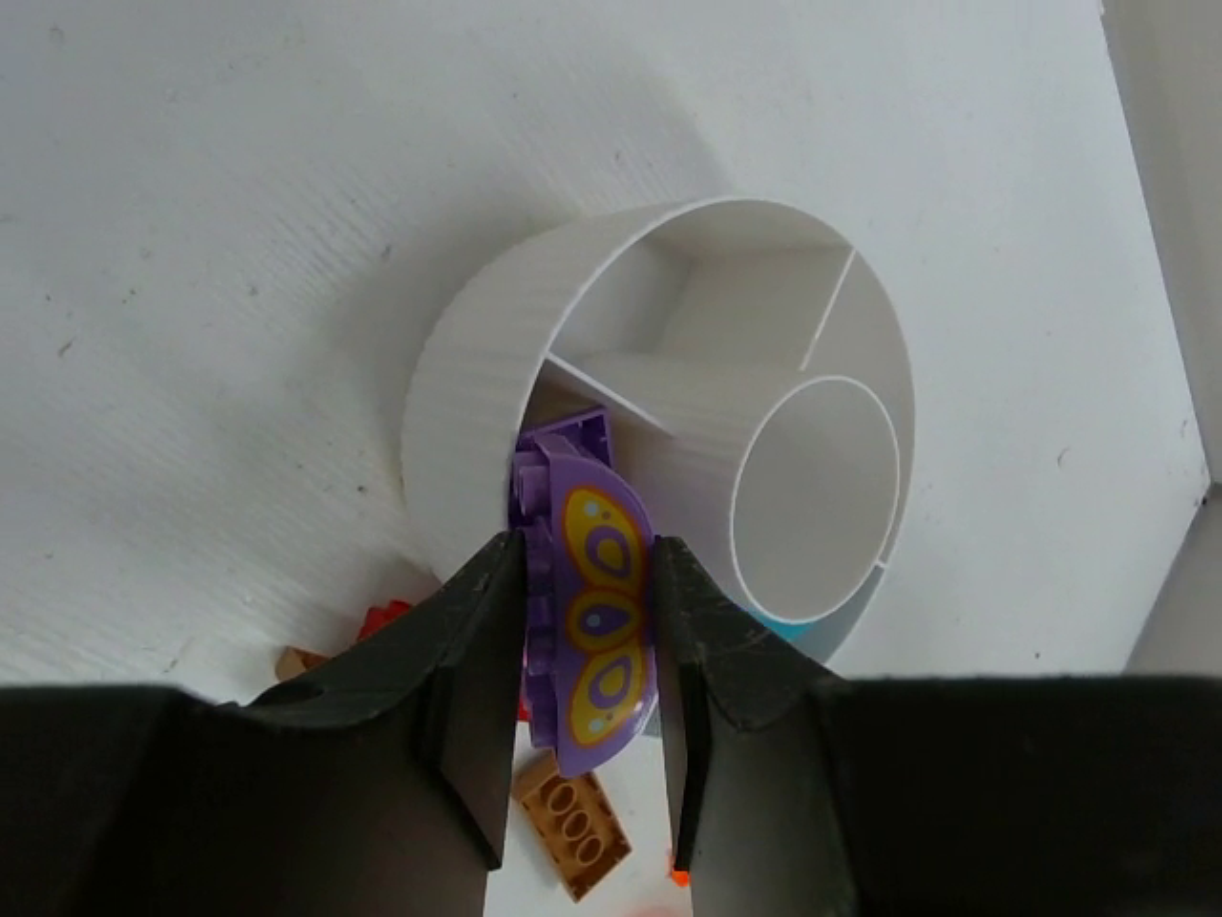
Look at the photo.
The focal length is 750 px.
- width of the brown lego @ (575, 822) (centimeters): 3.1
